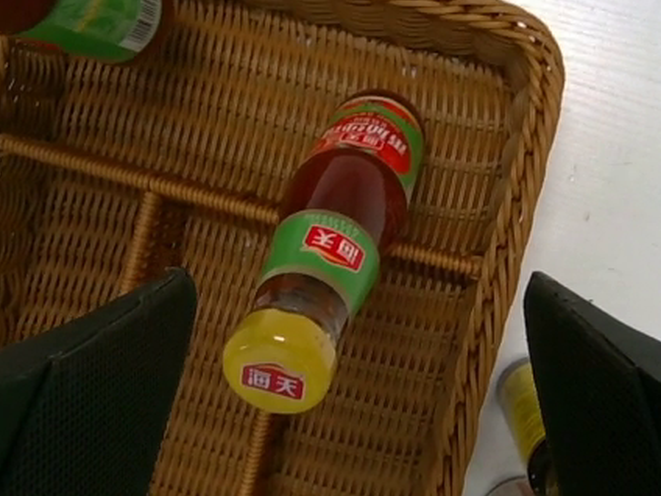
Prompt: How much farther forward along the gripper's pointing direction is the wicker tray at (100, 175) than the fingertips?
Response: 12.8 cm

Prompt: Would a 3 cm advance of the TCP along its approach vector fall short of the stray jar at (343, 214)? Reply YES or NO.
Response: YES

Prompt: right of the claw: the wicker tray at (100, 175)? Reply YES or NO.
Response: NO

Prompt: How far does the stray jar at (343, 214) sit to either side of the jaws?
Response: 0.9 cm left

